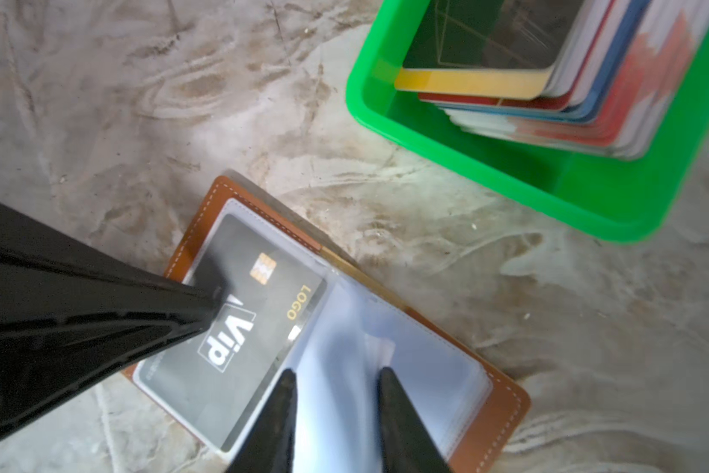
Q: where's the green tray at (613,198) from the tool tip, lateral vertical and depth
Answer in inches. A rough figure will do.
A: Estimate: 3 in to the right, 2 in up and 1 in forward.
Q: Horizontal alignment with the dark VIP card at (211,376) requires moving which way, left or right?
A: For the dark VIP card at (211,376), it's left.
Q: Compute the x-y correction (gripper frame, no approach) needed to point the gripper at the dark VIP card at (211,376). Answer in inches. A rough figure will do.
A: Aligning the claw with the dark VIP card at (211,376) in the end effector's frame takes 2 in to the left and 1 in down.
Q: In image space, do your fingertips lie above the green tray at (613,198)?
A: No.
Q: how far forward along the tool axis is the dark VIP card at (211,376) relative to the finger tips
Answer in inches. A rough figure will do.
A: Something like 1 in.
